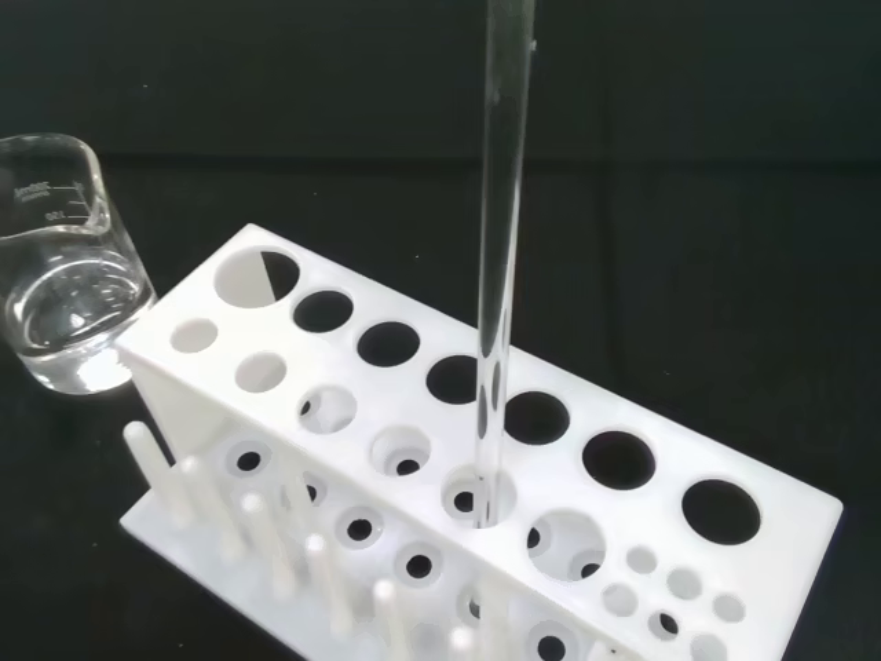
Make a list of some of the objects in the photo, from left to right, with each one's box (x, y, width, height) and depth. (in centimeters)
glass beaker: [0, 134, 156, 260], 34.4 cm
white test tube rack: [118, 226, 723, 435], 27.5 cm

